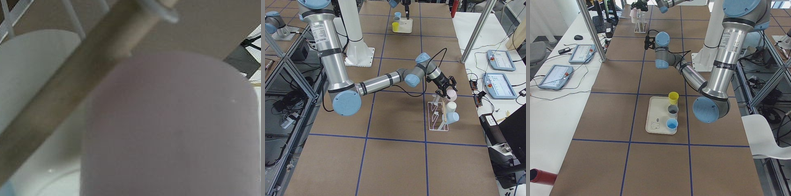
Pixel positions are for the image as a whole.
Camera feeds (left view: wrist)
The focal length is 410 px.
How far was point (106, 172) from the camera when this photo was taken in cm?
14.0

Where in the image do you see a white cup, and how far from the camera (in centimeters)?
(45, 179), 19.0 centimeters

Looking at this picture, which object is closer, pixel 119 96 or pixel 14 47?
pixel 119 96

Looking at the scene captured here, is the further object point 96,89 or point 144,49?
point 144,49

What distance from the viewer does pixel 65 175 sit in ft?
0.632

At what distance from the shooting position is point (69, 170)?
19.1 cm

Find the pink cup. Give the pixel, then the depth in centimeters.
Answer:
(168, 166), 13.1 centimeters

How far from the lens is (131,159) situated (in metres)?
0.136

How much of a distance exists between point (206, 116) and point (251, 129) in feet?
0.076

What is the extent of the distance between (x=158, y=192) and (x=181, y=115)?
0.085 ft

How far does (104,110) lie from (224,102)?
4.3 cm

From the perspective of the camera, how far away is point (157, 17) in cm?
12.1

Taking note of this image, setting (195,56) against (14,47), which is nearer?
(195,56)

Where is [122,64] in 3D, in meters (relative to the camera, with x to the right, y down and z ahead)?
(-0.003, -0.013, 0.150)

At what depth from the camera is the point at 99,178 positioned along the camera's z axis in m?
0.141

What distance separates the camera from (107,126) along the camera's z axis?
0.480 ft

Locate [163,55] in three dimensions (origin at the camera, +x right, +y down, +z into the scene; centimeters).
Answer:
(1.2, -1.5, 14.5)

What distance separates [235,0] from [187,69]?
10.99 inches

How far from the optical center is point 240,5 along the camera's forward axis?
1.325ft
